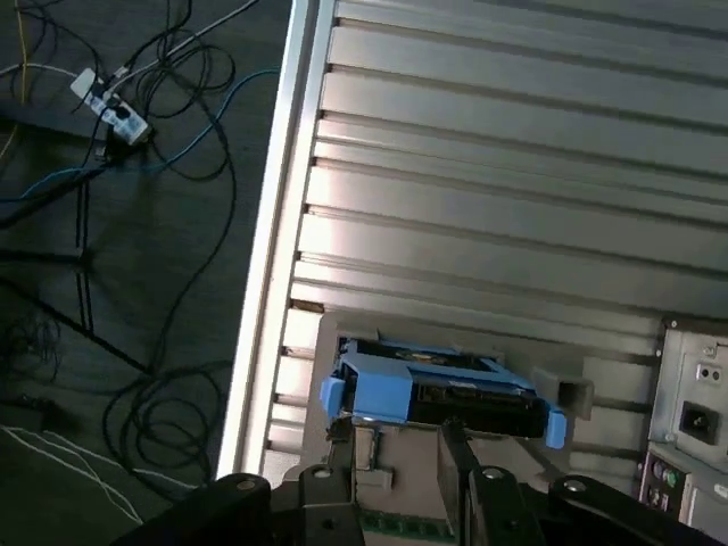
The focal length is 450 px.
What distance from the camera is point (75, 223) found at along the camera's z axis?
1180 mm

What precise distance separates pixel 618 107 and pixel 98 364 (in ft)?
4.278

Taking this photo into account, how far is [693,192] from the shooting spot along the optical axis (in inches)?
14.52

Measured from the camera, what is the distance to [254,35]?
120.3 cm

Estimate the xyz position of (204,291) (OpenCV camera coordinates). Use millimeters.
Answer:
(-427, 35, 1202)

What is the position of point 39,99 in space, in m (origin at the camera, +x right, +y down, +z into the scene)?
(-0.872, -0.481, 1.195)

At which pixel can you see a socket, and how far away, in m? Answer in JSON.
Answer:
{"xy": [693, 421], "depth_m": 0.332}

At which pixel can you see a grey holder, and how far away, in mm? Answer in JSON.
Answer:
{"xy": [398, 333], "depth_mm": 363}

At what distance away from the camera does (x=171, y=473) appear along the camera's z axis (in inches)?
47.80

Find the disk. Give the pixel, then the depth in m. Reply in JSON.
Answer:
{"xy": [437, 393], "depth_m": 0.216}

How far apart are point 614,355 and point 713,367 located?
0.216 ft

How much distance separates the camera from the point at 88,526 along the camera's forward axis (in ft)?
4.008

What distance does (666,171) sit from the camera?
0.369 metres

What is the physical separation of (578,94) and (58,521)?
5.109 feet

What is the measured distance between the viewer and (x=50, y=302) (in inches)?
46.89

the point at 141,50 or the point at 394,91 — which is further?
the point at 141,50

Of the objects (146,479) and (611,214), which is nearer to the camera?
(611,214)

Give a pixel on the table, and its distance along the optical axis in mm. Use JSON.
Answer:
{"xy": [512, 170], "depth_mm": 371}

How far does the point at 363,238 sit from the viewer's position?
37.2 centimetres

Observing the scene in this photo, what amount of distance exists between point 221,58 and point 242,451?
44.82 inches
